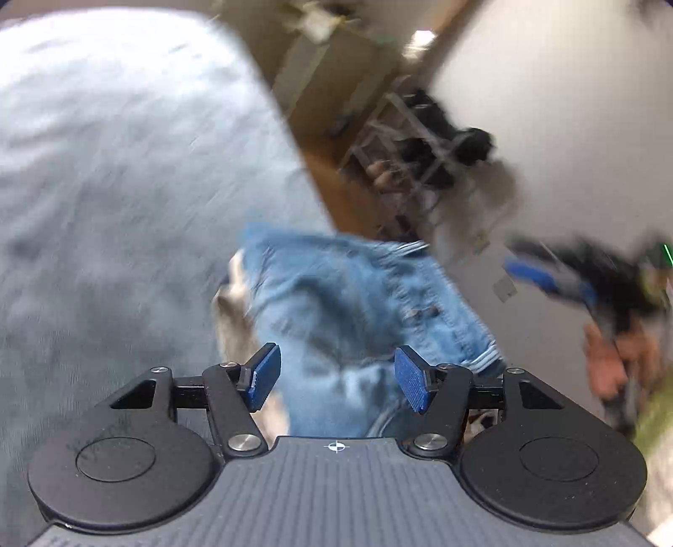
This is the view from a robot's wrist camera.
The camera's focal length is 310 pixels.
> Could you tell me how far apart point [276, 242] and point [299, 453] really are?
The distance is about 9.8in.
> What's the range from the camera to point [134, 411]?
The depth is 2.5in.
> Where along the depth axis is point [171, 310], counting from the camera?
11.5in.
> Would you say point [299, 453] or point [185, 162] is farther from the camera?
I think point [185, 162].
